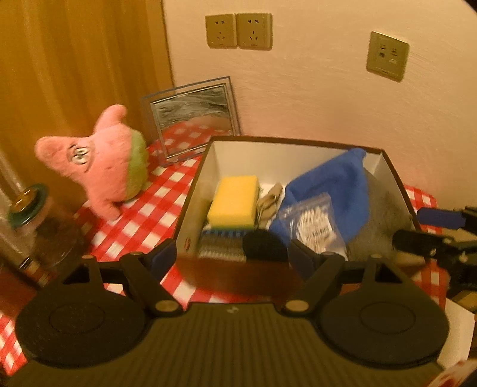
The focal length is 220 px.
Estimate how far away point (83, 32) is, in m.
0.289
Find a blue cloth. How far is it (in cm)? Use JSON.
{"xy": [342, 178], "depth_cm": 34.6}
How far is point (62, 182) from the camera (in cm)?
37.2
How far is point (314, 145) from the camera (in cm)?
37.7
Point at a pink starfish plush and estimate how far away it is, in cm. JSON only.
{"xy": [106, 161], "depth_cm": 35.8}
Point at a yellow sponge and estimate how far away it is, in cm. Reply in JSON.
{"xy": [234, 204], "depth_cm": 35.0}
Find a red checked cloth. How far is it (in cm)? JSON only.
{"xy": [146, 222], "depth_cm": 41.0}
